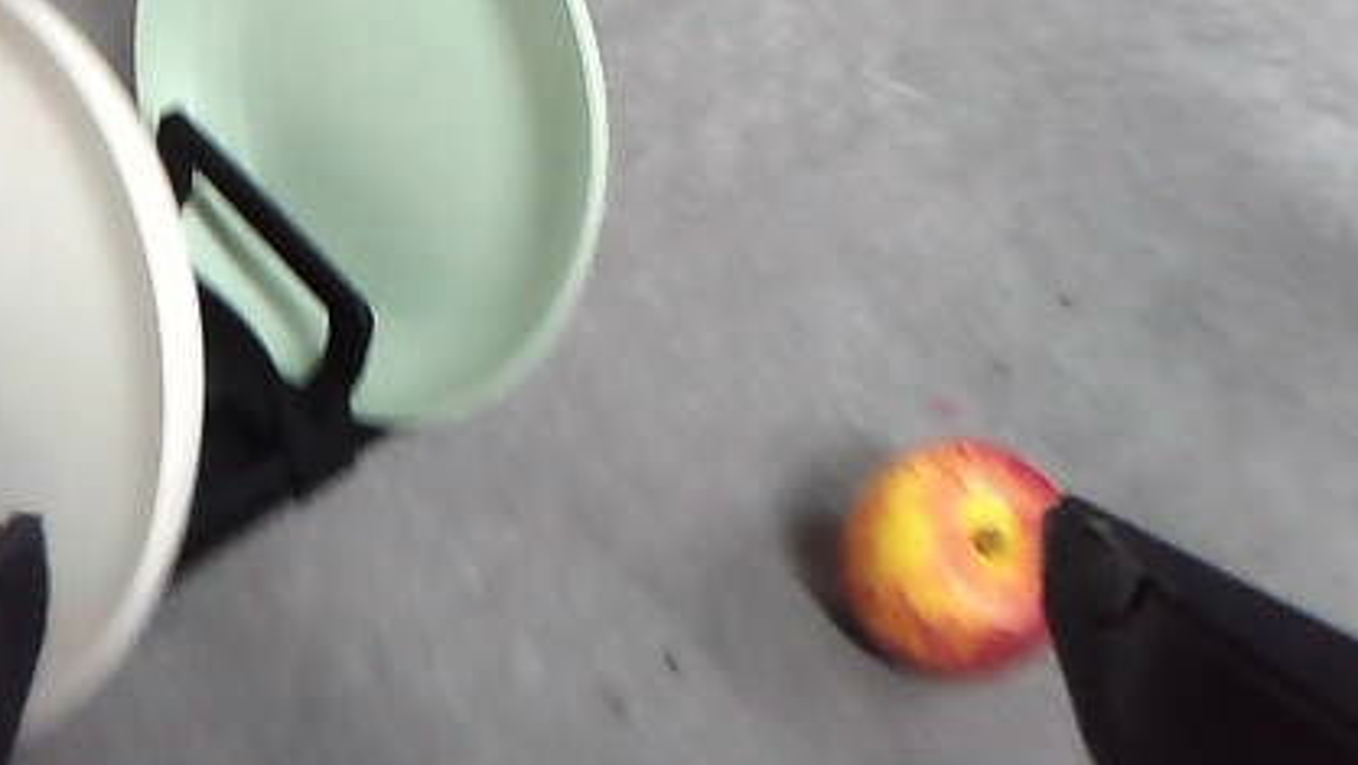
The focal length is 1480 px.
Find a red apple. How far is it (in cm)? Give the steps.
Position in the image: (949, 528)
Opposite edges: (935, 672), (957, 442)
Size in the image = sqrt((957 - 935)**2 + (672 - 442)**2) = 231 px
Actual size ~ 7.4 cm
Distance from the camera = focal length * actual size / size in the image = 1480 * 7.4 / 231 = 47.4 cm
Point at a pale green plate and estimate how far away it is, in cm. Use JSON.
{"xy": [363, 11], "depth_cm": 48.8}
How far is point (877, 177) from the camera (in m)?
0.653
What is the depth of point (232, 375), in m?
0.502
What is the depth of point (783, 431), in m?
0.557
